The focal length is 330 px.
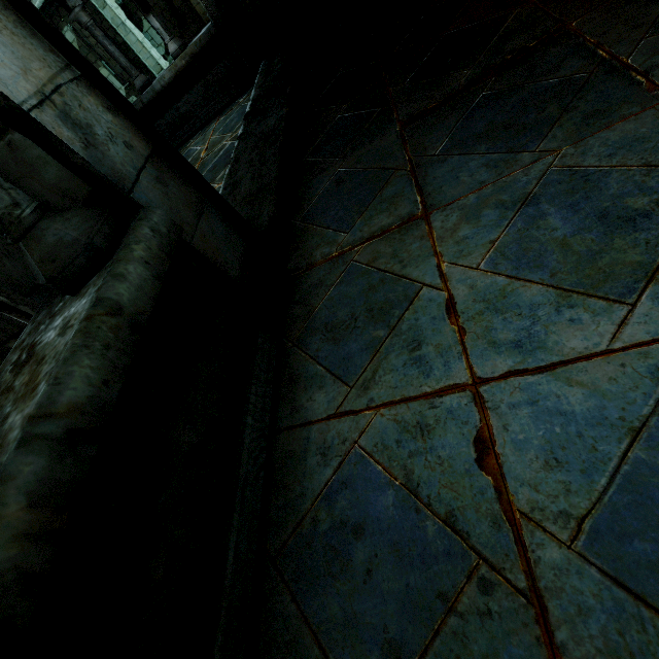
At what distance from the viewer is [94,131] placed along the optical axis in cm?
136

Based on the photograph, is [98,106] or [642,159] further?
[98,106]

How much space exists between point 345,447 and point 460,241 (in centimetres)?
102

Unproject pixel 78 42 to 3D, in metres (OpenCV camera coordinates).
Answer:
(-10.86, -12.42, 14.27)

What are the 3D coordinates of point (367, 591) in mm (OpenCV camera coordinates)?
(114, 798, 1003)

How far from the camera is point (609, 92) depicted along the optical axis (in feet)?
4.85

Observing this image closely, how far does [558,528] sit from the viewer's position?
84 centimetres

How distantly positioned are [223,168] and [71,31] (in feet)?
56.4

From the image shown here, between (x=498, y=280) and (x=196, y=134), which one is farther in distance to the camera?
(x=196, y=134)

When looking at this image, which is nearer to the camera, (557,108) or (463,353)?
(463,353)

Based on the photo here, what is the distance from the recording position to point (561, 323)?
1081 millimetres

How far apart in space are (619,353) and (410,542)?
2.73 feet

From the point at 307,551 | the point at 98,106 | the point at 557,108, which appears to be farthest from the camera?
the point at 557,108

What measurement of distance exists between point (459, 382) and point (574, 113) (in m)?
1.41

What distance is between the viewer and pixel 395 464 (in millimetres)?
1145

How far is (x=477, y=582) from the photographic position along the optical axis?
88cm

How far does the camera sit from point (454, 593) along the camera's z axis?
35.0 inches

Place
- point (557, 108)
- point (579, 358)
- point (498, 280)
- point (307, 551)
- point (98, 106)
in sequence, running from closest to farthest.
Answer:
1. point (579, 358)
2. point (307, 551)
3. point (498, 280)
4. point (98, 106)
5. point (557, 108)

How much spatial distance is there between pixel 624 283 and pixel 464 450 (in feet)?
2.39

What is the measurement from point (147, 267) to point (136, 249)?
7cm

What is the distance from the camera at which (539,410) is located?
99 centimetres

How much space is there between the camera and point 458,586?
0.89 metres

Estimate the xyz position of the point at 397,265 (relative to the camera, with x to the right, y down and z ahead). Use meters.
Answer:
(0.34, -0.32, 1.62)
